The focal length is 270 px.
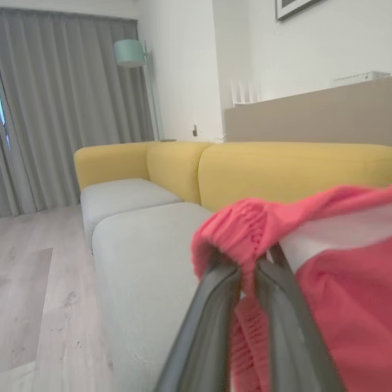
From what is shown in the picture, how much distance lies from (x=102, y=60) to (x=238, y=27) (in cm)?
204.3

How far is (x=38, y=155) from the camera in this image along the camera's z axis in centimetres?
323.4

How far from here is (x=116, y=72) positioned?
338.0 centimetres

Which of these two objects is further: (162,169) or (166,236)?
(162,169)

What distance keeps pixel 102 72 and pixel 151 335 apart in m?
3.370

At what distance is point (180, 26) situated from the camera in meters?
2.235

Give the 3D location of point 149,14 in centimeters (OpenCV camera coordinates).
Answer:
(-47.0, -187.3, 292.2)

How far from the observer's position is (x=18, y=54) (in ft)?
9.918

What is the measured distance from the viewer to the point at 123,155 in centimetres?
267.4

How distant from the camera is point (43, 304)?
1.386 metres

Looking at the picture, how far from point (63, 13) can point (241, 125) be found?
8.655ft

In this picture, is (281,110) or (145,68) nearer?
(281,110)

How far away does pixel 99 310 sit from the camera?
1267 millimetres

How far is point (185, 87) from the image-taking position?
7.721ft

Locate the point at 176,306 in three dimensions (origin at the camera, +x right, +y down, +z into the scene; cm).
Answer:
(-4.4, 26.0, 63.3)

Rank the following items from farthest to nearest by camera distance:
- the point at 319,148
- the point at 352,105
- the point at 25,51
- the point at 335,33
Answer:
the point at 25,51
the point at 335,33
the point at 352,105
the point at 319,148

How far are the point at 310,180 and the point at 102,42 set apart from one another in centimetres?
331.4

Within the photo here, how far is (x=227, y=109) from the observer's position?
1.814 m

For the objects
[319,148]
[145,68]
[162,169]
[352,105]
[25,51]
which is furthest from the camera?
[145,68]

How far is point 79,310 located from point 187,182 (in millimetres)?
898

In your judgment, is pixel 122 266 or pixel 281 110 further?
pixel 281 110

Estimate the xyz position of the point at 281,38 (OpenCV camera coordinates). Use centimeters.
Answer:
(51.4, -95.3, 156.8)

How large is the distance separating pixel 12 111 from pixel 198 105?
2.093m
